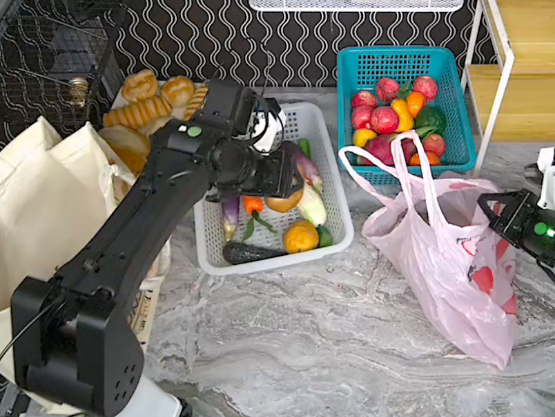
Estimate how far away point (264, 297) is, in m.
0.915
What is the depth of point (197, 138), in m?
0.584
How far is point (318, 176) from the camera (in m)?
1.010
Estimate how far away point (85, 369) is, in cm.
43.5
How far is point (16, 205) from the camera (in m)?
0.756
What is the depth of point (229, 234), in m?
0.967
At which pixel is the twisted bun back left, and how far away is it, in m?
(137, 84), 1.181 m
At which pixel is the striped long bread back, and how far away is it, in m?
(134, 114), 1.132 m
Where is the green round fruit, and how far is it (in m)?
(429, 119), 1.095 m
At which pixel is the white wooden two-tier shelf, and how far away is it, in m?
(543, 66), 0.805 m
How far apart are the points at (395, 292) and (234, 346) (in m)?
0.290
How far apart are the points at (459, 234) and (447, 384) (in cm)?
28.6
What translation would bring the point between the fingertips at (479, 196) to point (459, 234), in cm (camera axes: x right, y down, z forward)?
-3.7, 4.8, -3.7
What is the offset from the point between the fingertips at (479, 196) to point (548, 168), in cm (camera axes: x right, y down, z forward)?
7.1, -4.4, -6.9
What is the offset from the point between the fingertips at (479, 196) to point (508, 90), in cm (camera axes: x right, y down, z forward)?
7.1, -16.1, 9.1
